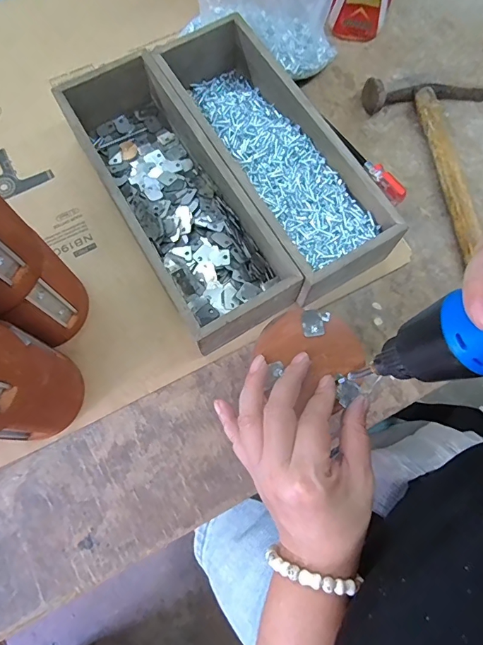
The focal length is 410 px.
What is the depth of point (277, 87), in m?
0.369
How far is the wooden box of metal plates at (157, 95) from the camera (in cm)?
39.1
